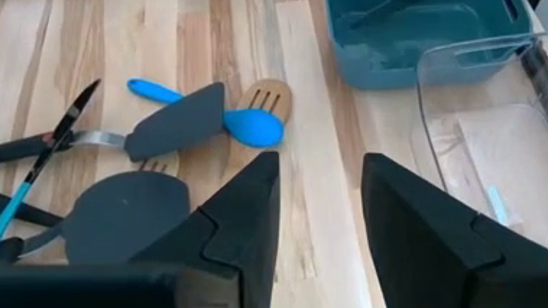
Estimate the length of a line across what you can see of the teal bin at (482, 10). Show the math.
Physical size ≈ 21.9 cm
Opposite edges: (329, 27), (526, 10)
Apparent size = √((526 - 329)² + (27 - 10)²) = 198 px
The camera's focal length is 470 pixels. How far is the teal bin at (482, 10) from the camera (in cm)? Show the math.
Distance from the camera = focal length × physical size / apparent size = 470 × 21.9 / 198 = 52.0 cm
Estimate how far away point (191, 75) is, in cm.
56.8
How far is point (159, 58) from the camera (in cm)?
58.6
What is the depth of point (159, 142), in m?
0.487
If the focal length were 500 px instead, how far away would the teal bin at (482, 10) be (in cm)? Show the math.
Distance from the camera = focal length × physical size / apparent size = 500 × 21.9 / 198 = 55.3 cm
